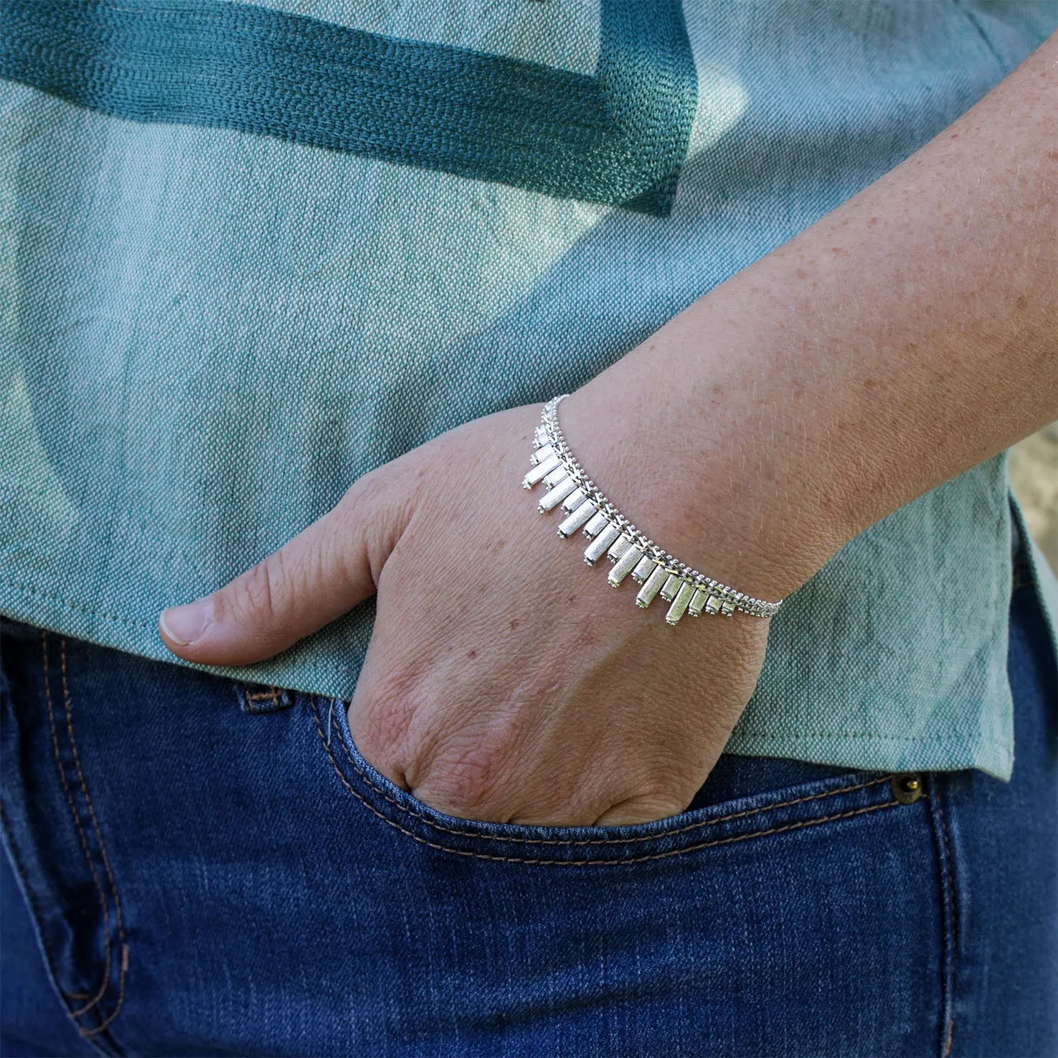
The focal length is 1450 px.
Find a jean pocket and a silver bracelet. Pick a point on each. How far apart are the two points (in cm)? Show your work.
Jean pocket: at (630, 843), depth ~ 30.0 cm
Silver bracelet: at (623, 536), depth ~ 28.1 cm
Difference in the image plane ~ 6.4 cm
Depth difference = 30.0 - 28.1 = 1.9 cm
Distance = sqrt(difference in the image plane**2 + depth difference**2) = sqrt(6.4**2 + 1.9**2) = 6.7 cm
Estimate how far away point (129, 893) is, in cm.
34.2
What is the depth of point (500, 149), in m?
0.302
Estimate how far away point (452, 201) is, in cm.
30.2
